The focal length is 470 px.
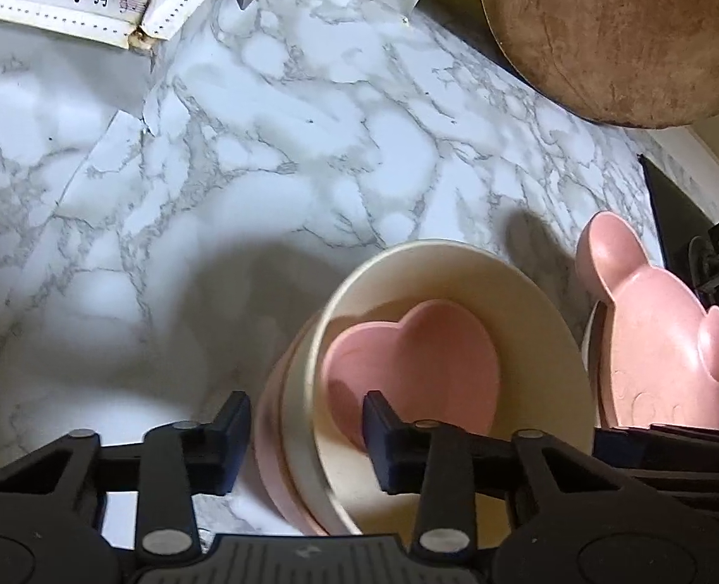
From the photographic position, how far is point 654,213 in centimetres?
48.5

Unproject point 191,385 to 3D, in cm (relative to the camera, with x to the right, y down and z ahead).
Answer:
(-7.3, 4.1, 19.7)

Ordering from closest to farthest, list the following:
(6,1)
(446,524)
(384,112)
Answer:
1. (446,524)
2. (6,1)
3. (384,112)

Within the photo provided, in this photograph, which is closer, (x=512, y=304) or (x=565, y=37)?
(x=512, y=304)

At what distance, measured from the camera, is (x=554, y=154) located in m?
0.416

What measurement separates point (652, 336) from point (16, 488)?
0.391 metres

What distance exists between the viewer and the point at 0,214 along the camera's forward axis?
182 mm

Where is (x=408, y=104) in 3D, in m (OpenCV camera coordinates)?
(0.040, -0.143, 0.344)

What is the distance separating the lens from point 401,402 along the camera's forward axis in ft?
0.549

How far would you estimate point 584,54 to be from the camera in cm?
40.0

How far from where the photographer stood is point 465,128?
36.3 cm

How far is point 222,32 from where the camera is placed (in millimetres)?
293

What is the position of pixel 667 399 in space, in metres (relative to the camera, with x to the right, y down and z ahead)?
(0.250, 0.085, 0.314)

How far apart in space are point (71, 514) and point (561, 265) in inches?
14.10

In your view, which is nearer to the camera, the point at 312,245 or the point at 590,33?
the point at 312,245

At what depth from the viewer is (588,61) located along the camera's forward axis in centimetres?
40.7

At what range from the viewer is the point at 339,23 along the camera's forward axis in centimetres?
35.6

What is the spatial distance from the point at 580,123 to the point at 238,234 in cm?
43.3

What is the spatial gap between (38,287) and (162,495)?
0.162 metres

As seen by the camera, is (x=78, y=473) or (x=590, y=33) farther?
(x=590, y=33)

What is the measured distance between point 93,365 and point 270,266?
10.1 cm

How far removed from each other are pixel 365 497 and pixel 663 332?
0.979ft

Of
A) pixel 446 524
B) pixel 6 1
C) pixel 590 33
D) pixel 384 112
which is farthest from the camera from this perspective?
pixel 590 33
